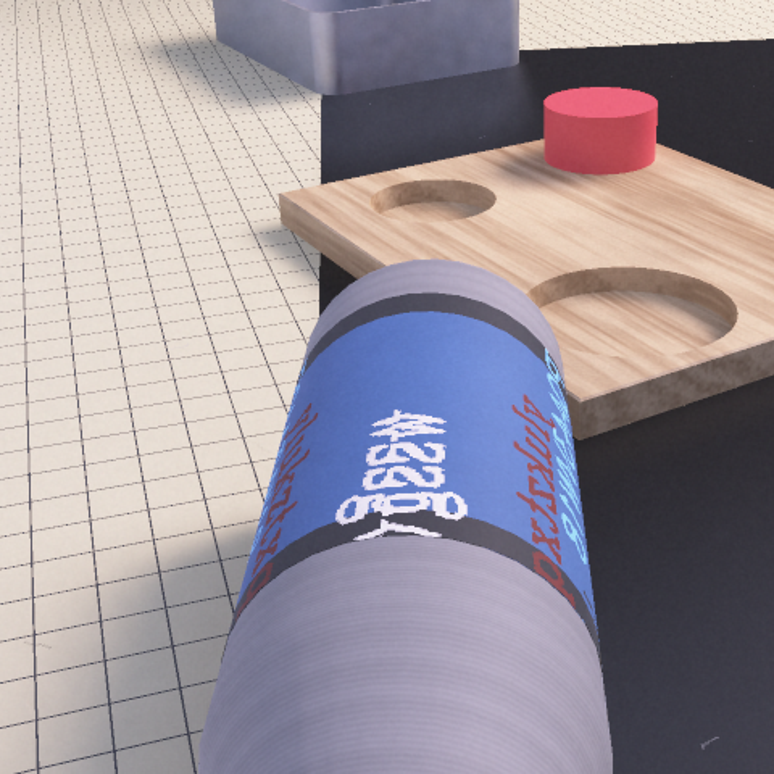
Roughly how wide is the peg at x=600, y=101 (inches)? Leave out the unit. 1.4
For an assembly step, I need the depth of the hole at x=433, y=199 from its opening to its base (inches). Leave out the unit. 0.3
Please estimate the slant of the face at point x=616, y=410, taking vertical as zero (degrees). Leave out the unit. 0
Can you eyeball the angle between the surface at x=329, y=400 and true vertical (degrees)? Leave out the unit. 58
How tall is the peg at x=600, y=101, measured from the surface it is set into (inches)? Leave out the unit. 0.7
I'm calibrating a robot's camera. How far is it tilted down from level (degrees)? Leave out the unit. 28
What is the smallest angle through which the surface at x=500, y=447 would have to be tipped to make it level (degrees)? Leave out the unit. 28
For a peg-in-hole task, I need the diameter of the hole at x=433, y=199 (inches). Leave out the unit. 1.4
